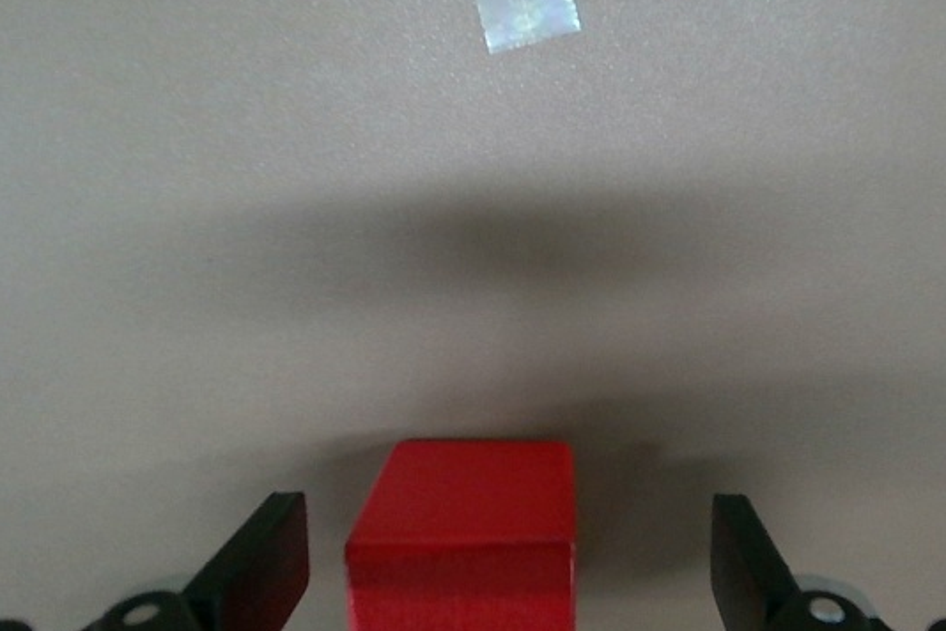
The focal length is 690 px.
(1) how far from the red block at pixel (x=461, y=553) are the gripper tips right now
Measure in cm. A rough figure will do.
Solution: Right now, the red block at pixel (x=461, y=553) is 2 cm from the gripper tips.
